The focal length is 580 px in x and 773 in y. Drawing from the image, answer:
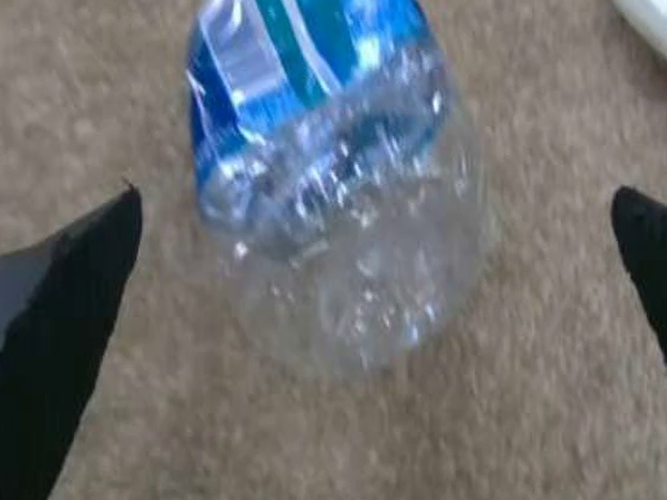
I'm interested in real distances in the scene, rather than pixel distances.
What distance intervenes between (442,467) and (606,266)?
8.3 cm

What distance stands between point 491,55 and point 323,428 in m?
0.140

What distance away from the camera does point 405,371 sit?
16.5cm

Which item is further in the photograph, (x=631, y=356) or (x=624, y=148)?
(x=624, y=148)

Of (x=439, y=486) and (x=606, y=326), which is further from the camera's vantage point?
(x=606, y=326)

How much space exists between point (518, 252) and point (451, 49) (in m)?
0.074

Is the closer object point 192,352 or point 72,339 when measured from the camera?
point 72,339

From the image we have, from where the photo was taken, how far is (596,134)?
8.70 inches

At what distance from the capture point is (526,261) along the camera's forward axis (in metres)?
0.189

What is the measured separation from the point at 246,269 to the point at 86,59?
0.086 meters

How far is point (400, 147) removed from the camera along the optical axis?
177 mm

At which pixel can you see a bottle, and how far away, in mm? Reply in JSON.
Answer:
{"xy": [333, 166], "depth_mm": 169}

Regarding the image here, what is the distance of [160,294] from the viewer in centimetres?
16.3

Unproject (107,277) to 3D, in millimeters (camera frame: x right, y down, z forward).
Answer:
(-42, 4, 107)

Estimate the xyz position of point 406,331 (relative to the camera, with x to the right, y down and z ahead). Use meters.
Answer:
(0.021, 0.018, 0.170)

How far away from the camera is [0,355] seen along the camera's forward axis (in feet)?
0.248

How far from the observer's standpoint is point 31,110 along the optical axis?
183 mm

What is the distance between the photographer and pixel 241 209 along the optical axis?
164 millimetres
